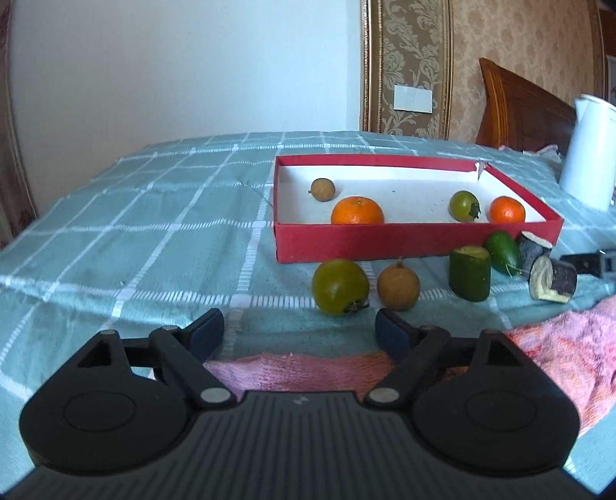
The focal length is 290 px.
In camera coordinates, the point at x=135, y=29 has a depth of 60 cm.
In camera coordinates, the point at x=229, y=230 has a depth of 26 cm.
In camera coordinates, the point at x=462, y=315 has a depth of 17 cm.
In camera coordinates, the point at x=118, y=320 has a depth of 16 cm.
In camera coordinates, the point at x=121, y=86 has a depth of 68 cm.
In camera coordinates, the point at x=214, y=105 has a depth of 81 cm.
